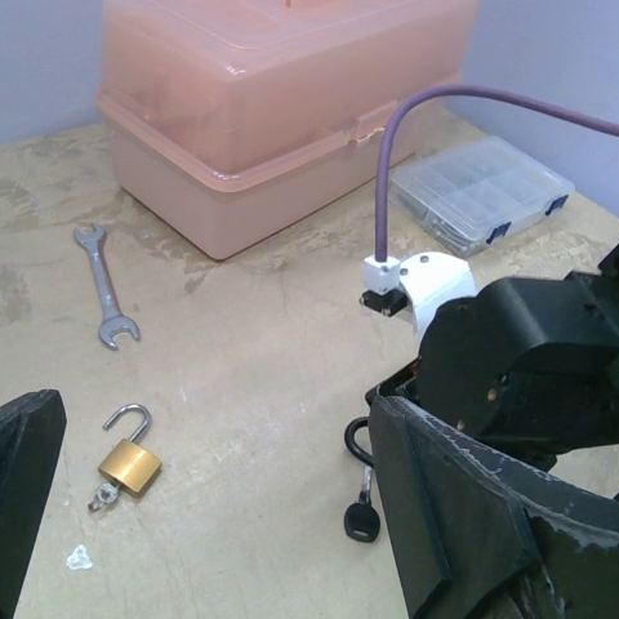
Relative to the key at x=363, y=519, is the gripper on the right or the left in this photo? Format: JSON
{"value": "left"}
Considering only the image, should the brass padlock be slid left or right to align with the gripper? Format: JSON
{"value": "right"}
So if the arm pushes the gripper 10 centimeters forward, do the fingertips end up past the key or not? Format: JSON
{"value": true}
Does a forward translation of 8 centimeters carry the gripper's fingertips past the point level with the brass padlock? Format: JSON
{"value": false}
